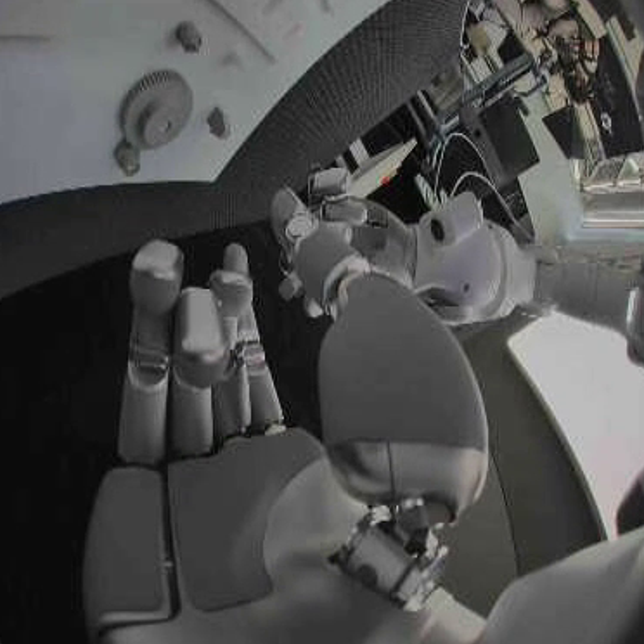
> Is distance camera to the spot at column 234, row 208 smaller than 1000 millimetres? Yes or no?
yes
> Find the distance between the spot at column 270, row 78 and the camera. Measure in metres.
0.184
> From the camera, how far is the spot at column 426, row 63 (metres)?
0.342
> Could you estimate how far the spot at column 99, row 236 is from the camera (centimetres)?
18.2
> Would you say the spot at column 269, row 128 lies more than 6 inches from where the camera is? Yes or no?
yes
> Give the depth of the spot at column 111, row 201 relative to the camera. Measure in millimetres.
161
